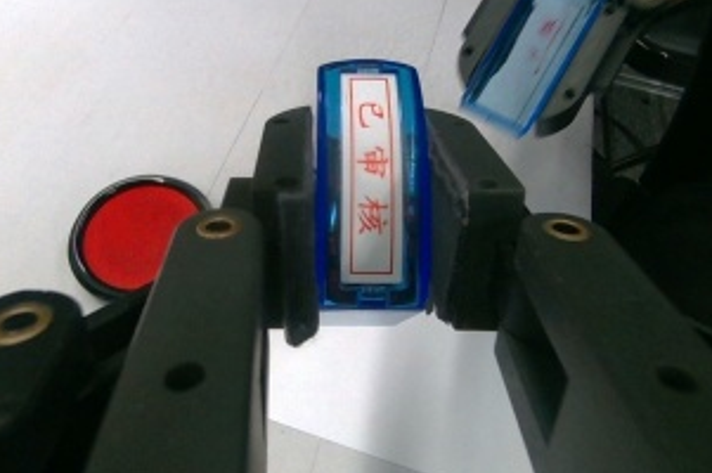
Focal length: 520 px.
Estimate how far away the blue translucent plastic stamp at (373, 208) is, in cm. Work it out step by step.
True size: about 5.2 cm
Edges: (373, 60), (373, 308)
Size in pixels = 308 - 60 = 248 px
Depth = focal length * true size / size in pixels = 520 * 5.2 / 248 = 10.9 cm
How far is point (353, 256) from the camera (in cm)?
10.0
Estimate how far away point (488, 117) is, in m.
0.162
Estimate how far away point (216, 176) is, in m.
0.276
